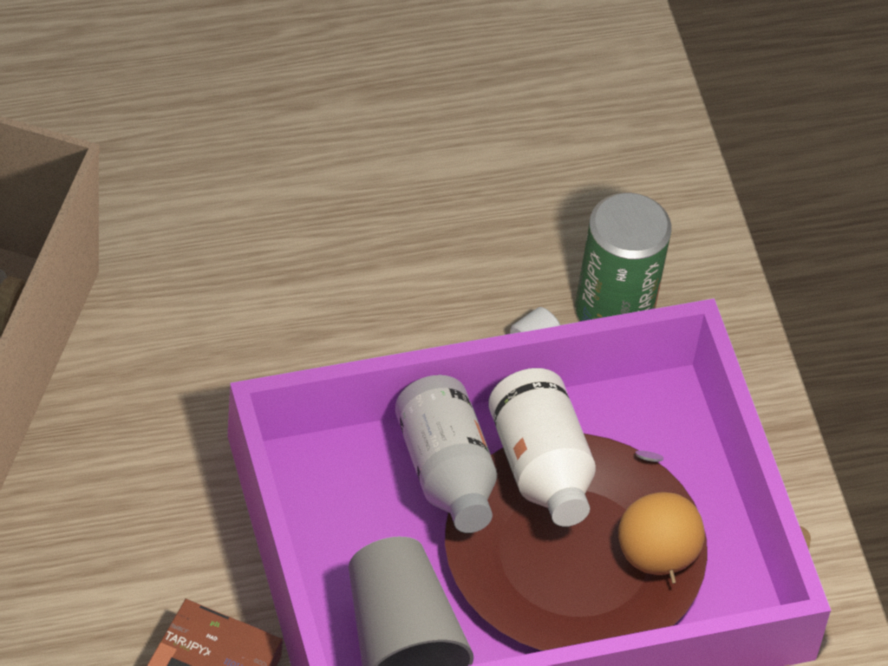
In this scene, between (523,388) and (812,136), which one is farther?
(812,136)

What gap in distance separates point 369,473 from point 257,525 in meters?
0.11

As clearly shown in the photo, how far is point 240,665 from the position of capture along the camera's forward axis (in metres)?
2.86

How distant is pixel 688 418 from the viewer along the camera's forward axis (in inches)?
120.18

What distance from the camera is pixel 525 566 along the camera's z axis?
295.4cm

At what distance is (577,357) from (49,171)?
44.8cm

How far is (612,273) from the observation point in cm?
301.9

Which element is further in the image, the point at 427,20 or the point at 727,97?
the point at 727,97

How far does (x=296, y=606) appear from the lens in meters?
2.84

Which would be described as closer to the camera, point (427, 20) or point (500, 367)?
point (500, 367)

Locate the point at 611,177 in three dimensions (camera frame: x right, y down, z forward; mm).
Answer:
(142, -132, 3195)

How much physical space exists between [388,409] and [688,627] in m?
0.33

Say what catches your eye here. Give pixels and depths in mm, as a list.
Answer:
- plate [570,564]: 2958 mm
- bottle [544,442]: 2921 mm

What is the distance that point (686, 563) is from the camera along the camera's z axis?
292.1cm

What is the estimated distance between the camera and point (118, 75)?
3.22m

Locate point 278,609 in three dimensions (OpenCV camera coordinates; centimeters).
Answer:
(-12.7, 21.3, 290.6)

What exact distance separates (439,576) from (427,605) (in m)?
0.11

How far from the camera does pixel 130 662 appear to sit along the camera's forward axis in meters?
2.88
